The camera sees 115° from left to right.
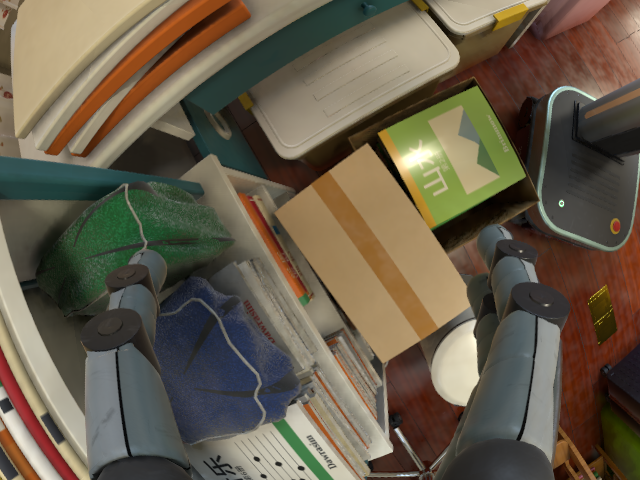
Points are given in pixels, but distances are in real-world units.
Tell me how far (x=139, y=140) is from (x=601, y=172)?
1383mm

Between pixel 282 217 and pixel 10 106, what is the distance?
0.76m

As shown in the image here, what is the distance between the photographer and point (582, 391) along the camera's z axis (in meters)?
0.95

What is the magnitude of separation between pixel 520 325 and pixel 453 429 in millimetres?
1340

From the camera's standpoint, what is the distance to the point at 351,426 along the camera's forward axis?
18.69 inches

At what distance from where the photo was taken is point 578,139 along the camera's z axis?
26.70 inches

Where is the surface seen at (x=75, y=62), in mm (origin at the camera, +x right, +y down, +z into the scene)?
(-254, -185, 228)

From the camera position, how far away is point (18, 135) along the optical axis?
253 mm

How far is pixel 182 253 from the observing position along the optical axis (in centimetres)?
33.8

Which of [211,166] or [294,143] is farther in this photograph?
[294,143]

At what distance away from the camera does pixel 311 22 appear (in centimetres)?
36.3

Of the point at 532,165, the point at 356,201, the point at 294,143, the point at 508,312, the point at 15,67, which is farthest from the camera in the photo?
the point at 532,165

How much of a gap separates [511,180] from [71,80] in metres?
0.82

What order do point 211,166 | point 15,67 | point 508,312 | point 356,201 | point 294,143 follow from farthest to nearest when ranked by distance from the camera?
point 294,143 > point 356,201 > point 211,166 > point 15,67 > point 508,312

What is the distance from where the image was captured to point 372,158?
2.032ft

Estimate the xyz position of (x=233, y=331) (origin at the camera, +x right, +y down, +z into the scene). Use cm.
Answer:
(-9.8, 10.4, 34.5)

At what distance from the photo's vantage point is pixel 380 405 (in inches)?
25.63

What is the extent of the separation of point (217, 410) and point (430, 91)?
0.88m

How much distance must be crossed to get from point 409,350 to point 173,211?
0.96 meters

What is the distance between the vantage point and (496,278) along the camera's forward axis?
0.09 m

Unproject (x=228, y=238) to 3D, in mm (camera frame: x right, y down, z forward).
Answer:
(-129, -2, 438)

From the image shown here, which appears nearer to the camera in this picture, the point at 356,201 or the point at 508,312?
the point at 508,312

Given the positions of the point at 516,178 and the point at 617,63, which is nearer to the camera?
the point at 516,178
